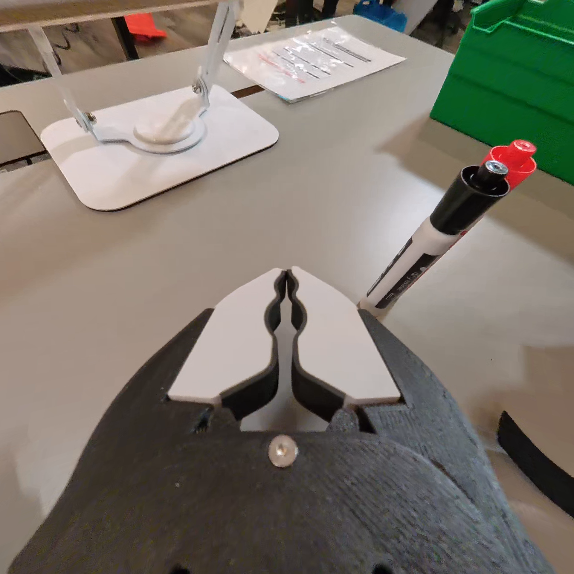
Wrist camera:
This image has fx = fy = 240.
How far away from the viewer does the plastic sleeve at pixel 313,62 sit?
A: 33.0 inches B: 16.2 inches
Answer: B
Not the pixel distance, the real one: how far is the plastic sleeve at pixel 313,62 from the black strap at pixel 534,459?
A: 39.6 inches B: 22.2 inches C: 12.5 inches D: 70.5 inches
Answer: B
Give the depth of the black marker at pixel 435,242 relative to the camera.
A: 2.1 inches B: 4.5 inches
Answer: B
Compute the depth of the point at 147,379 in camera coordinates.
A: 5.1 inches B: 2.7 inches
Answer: B
